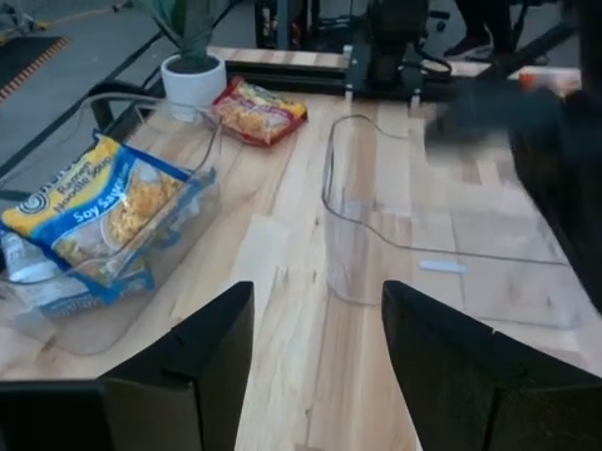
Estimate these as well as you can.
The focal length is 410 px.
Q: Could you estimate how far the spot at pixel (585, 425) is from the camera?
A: About 4.6 cm.
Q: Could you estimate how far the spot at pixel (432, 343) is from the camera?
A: About 7.9 cm.
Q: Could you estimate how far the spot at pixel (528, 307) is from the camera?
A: About 38.9 cm.
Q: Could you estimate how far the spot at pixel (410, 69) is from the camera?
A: About 71.8 cm.
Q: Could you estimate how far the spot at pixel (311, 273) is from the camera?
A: About 41.8 cm.
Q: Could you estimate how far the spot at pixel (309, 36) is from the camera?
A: About 265.4 cm.
